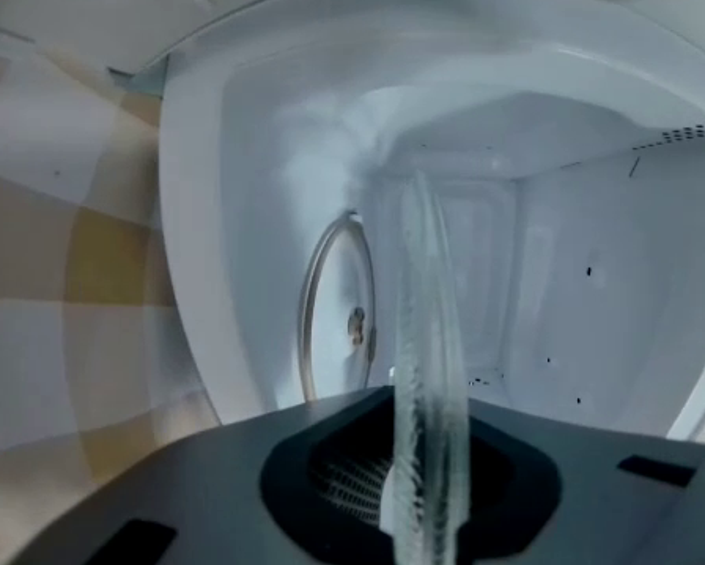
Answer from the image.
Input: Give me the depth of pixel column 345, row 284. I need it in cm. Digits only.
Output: 19.1
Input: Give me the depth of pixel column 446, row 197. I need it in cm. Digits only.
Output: 28.0
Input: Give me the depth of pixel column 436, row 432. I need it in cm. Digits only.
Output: 7.1
